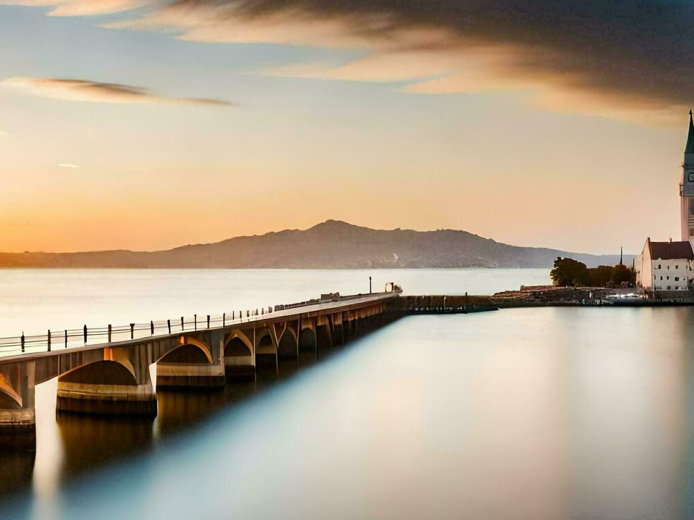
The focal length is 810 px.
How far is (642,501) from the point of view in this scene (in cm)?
2448

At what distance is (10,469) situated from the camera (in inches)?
976

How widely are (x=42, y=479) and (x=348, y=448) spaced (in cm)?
1210

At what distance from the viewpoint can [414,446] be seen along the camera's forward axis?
32.6 m

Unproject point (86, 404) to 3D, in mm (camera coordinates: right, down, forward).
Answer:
(-10797, 6016, 33453)

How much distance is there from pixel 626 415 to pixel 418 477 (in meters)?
16.5

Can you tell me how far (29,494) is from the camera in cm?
2334

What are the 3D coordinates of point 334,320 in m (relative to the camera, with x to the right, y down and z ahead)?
(-1.12, 5.39, 71.44)

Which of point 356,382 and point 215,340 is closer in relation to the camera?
point 215,340

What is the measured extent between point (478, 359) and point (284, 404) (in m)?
26.2

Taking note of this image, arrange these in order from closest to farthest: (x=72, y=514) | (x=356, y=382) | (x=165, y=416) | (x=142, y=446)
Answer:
(x=72, y=514), (x=142, y=446), (x=165, y=416), (x=356, y=382)

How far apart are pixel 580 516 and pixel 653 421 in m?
16.7

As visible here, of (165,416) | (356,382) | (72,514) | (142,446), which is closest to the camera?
(72,514)

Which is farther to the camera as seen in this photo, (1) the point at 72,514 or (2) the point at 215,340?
(2) the point at 215,340

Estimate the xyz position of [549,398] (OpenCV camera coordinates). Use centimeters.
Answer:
(1126, 775, 4531)

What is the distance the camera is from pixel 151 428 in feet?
104

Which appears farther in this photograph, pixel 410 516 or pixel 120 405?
pixel 120 405

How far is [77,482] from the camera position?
25.0 meters

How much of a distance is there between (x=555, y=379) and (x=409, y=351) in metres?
16.8

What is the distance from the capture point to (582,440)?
33796 mm

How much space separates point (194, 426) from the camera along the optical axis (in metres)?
33.5

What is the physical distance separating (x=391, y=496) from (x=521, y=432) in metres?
12.4

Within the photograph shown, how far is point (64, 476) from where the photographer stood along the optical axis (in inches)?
995
